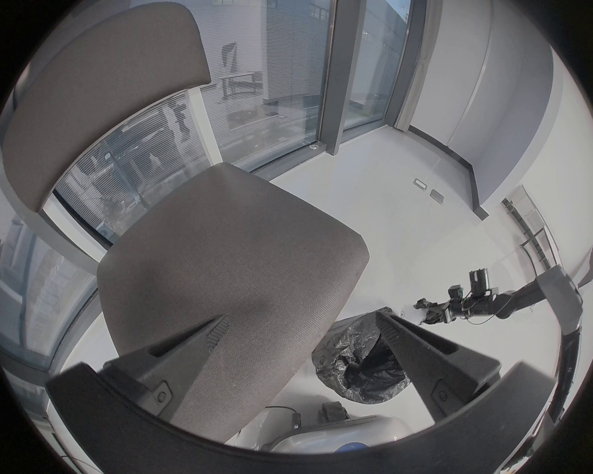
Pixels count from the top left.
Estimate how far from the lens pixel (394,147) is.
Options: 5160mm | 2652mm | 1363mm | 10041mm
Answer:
1363mm
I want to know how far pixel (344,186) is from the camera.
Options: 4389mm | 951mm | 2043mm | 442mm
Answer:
951mm
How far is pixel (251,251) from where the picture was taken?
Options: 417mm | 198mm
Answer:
198mm
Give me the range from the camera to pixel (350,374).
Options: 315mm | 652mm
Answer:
315mm
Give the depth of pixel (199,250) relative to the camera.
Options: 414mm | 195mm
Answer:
195mm
